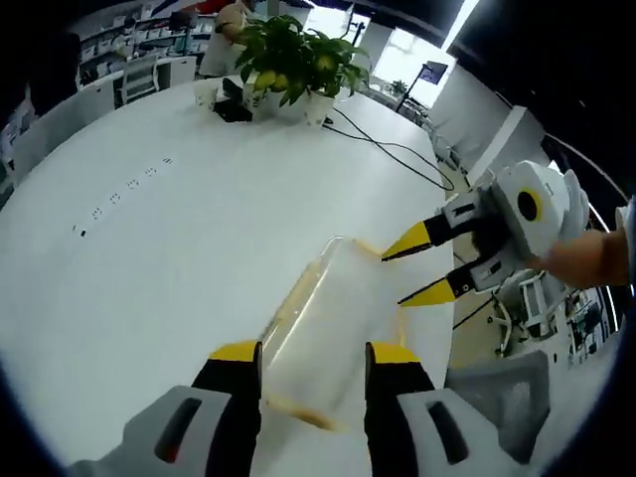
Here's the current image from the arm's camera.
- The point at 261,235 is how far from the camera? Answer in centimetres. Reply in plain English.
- 27.8cm, roughly.
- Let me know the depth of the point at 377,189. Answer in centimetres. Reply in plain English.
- Its depth is about 44.8cm.
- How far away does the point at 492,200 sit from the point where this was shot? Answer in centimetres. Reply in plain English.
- About 13.6cm.
